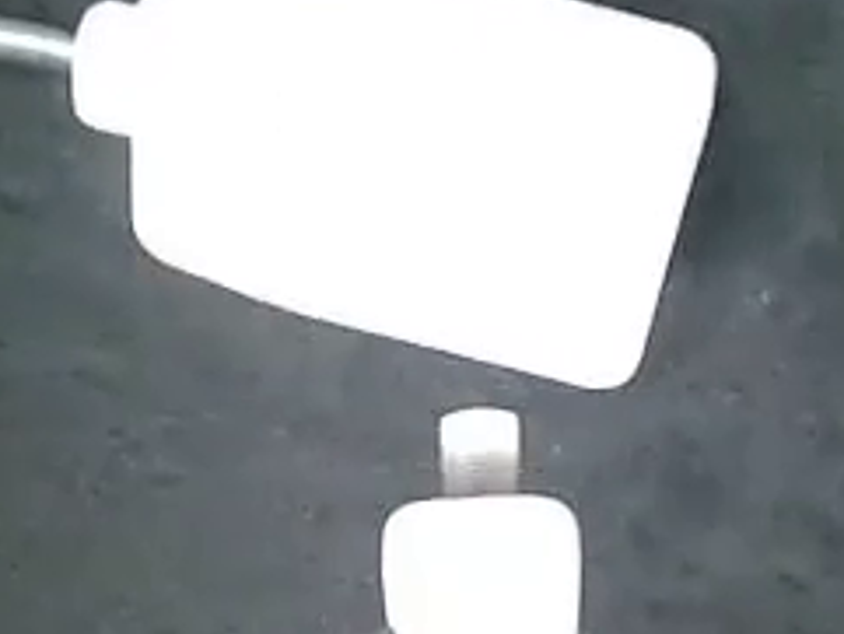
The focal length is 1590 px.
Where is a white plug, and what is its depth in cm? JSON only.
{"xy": [393, 148], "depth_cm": 13.5}
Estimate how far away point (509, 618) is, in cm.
12.9
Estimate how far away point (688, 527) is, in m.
0.185
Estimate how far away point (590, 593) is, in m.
0.192
